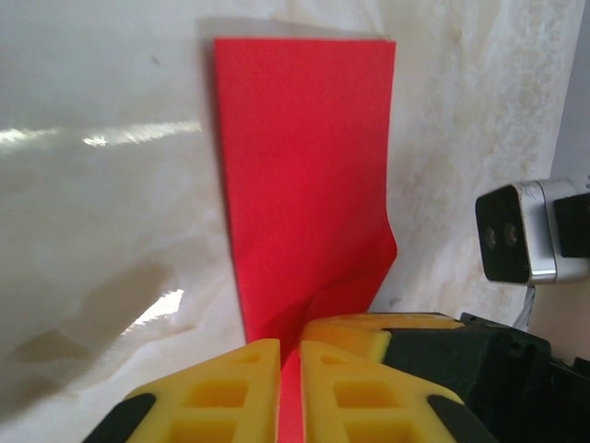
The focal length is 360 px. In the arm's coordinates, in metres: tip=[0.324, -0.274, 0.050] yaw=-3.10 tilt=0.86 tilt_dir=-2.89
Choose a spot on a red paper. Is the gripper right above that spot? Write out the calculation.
Red paper: at (304, 103)
Spot straight below the gripper: (211, 311)
Offset right in the image ≈ 0.041 m
Offset up in the image ≈ 0.063 m
Image right, in the arm's axes = (cos(yaw), sin(yaw)) = (cos(-3.10), sin(-3.10)) = (-0.999, -0.042)
Image up, in the arm's axes = (-sin(yaw), cos(yaw)) = (0.042, -0.999)
Move = offset right × image right + offset up × image up = 0.041 × (-0.999, -0.042) + 0.063 × (0.042, -0.999) = (-0.038, -0.065) m
Target = tip + move = (0.324, -0.274) + (-0.038, -0.065) = (0.286, -0.339) m
Length of the move = √((-0.038)² + (-0.065)²) = 0.075 m
Lined up (within 0.02 m)? 0.075 ≥ 0.02, so no
